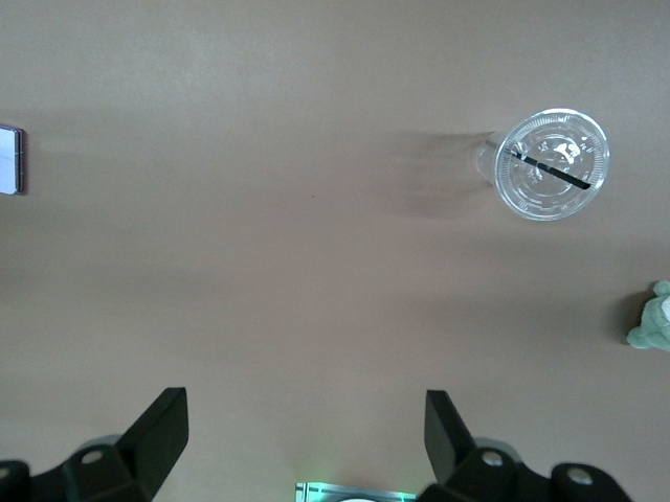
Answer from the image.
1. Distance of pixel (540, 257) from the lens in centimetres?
52.3
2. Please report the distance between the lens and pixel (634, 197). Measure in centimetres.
49.4
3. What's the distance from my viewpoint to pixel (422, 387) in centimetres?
58.9
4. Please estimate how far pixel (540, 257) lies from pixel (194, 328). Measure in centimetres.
48.7
